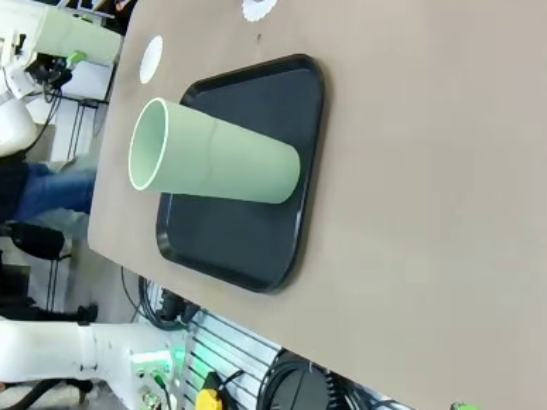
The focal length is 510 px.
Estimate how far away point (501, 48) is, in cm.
35.2
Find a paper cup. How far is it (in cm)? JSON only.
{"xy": [184, 150], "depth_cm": 43.0}
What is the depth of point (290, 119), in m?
0.546
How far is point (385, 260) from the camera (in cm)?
43.4
